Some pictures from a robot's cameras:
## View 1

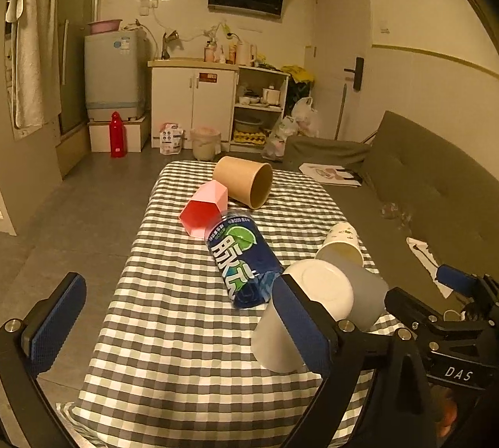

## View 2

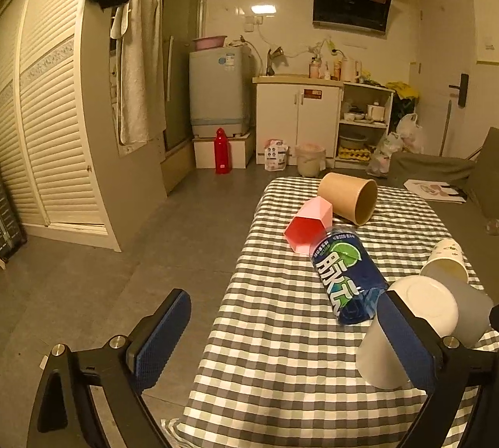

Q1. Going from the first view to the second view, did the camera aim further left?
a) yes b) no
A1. a

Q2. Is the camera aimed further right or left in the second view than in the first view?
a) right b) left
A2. b

